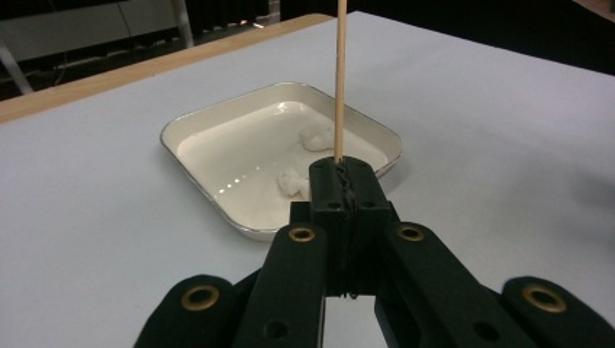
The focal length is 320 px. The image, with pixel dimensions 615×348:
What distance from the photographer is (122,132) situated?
277mm

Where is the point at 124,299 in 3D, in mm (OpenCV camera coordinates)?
(-97, 66, 165)

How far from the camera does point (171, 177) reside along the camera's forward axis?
0.236m

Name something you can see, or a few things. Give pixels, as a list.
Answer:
- wooden skewer (340,80)

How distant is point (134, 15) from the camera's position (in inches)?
57.51

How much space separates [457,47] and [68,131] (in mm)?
491

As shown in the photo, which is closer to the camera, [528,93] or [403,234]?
[403,234]

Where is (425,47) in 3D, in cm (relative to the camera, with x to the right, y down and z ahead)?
(17.1, -18.5, 45.5)

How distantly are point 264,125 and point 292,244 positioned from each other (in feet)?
0.752

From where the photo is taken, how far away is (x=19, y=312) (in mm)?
159

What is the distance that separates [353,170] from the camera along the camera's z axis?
0.326 ft

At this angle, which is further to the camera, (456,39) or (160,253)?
(456,39)

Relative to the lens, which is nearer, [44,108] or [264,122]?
[264,122]

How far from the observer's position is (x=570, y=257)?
0.194 m

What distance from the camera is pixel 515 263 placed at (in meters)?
0.189

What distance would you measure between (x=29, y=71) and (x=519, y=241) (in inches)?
83.49

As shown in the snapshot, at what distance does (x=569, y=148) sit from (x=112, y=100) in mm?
437

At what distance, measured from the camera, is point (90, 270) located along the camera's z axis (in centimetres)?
17.7
